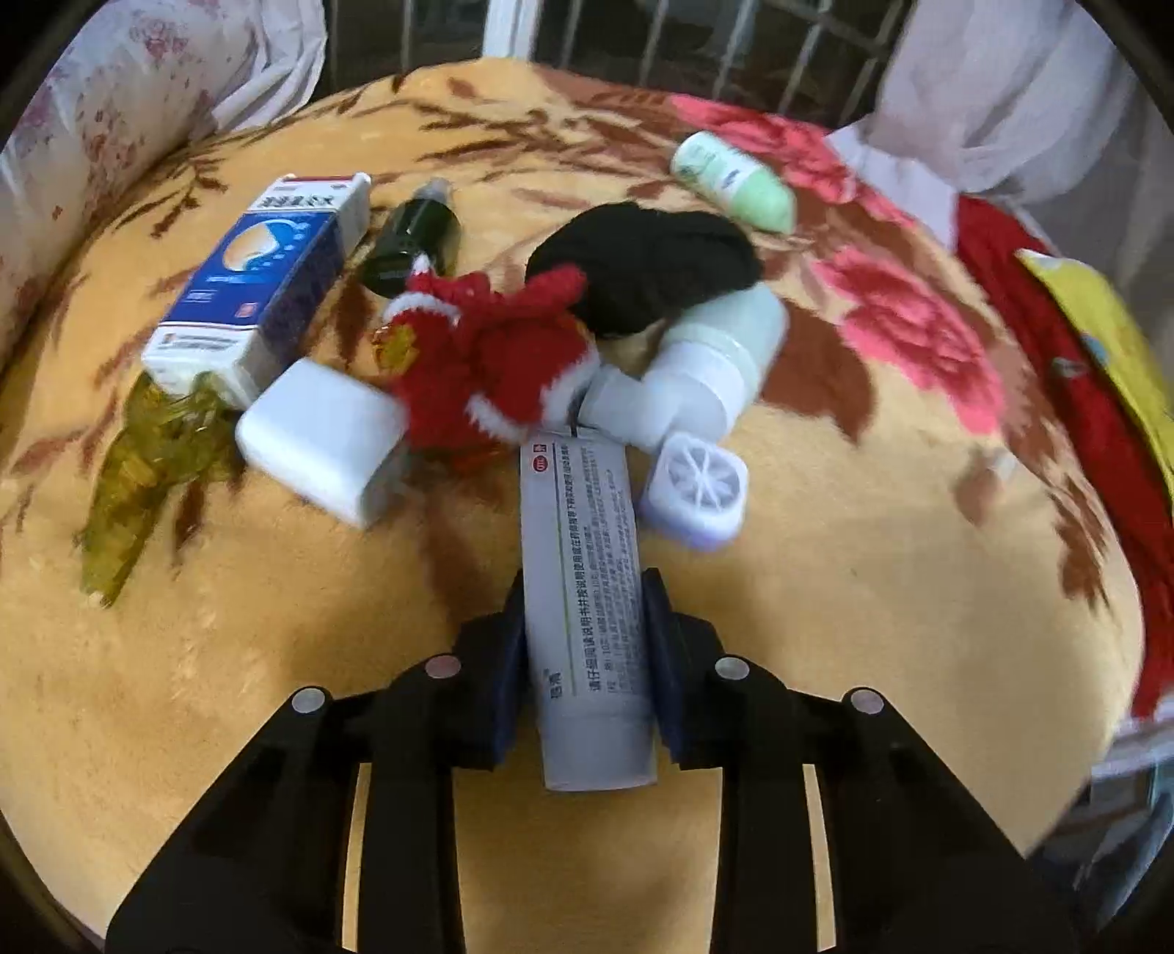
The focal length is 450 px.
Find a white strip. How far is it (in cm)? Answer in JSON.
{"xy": [486, 419], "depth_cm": 12.5}
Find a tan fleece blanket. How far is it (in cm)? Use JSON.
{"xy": [870, 568], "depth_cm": 14.0}
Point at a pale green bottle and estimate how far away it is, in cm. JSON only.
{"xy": [706, 164], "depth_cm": 24.6}
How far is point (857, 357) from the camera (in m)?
0.22
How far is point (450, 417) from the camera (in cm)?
12.1
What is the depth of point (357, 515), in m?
0.11
